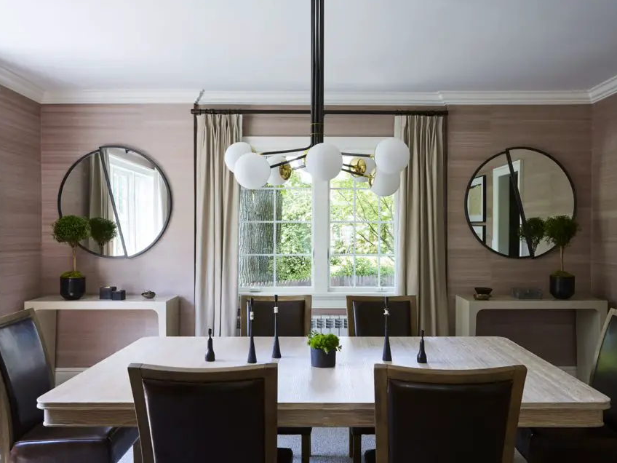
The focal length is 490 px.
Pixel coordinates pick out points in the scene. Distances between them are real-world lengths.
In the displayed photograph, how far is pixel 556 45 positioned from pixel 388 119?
4.80ft

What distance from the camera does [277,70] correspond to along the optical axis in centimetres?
369

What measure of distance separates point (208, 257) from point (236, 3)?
215 cm

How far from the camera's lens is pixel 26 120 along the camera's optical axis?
407 cm

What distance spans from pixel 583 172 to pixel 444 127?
49.5 inches

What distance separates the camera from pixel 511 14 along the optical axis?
270 cm

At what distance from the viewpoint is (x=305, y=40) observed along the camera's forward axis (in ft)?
10.3

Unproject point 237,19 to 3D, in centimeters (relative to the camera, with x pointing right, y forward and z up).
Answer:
(-40, 282, 120)

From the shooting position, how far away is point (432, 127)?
4161 mm

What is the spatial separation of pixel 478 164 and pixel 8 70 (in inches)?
148

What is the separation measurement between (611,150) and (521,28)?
169cm

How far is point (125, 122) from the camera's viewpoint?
4291mm

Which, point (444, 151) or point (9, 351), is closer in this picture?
point (9, 351)

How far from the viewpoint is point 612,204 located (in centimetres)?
391

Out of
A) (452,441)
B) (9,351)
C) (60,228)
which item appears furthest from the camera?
(60,228)

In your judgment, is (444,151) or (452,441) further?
(444,151)

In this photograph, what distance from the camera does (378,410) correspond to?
1523 mm

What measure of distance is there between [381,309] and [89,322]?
8.65ft

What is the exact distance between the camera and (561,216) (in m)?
4.06

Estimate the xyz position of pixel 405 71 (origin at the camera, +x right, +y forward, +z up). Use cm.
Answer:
(72, 367, 119)

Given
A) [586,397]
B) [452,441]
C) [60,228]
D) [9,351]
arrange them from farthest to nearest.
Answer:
[60,228] → [9,351] → [586,397] → [452,441]

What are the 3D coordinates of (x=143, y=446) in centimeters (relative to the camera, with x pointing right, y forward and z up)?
(-52, 158, -68)

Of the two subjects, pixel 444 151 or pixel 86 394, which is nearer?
pixel 86 394
